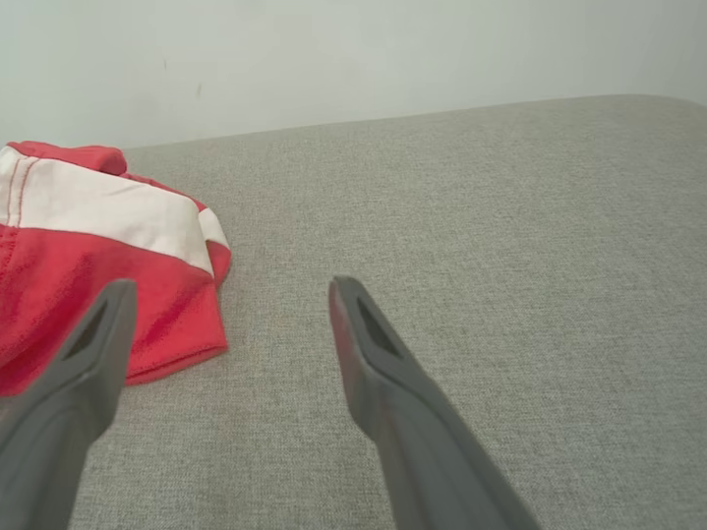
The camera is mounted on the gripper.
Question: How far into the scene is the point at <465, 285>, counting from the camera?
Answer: 26.1 cm

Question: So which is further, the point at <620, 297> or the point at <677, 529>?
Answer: The point at <620, 297>

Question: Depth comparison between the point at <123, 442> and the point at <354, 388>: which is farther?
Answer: The point at <123, 442>

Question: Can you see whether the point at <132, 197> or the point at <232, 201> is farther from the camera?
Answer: The point at <232, 201>

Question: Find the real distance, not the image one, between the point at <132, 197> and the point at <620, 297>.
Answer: 23.8 cm

